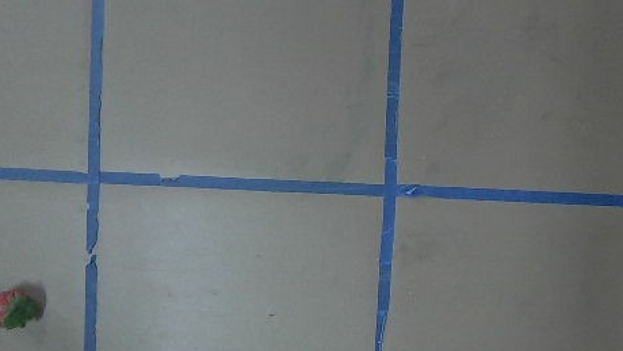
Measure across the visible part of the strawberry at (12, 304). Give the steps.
Physical span: about 3.2 cm
Endpoints: (8, 290), (20, 327)
Span in the image = sqrt((20 - 8)^2 + (327 - 290)^2) = 39 px
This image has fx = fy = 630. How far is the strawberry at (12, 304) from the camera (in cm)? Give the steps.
Depth = focal length * physical span / span in the image = 630 * 3.2 / 39 = 51.7 cm
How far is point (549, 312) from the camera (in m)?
0.53
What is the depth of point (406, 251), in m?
0.52
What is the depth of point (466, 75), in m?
0.51
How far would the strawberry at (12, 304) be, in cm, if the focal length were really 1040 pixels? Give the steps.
Depth = focal length * physical span / span in the image = 1040 * 3.2 / 39 = 85.3 cm
